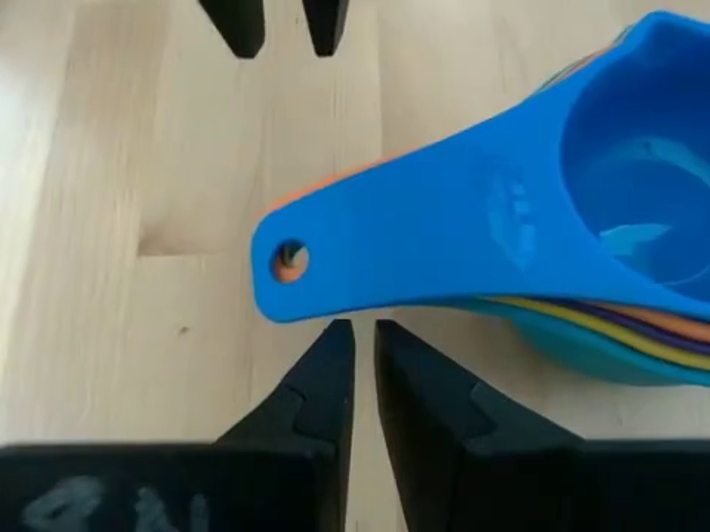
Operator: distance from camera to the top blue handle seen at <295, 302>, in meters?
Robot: 0.100
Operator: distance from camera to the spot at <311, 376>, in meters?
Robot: 0.076
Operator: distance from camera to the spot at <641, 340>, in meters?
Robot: 0.094
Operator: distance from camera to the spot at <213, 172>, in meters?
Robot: 0.182
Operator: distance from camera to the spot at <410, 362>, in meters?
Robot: 0.084
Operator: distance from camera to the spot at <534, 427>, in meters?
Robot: 0.063
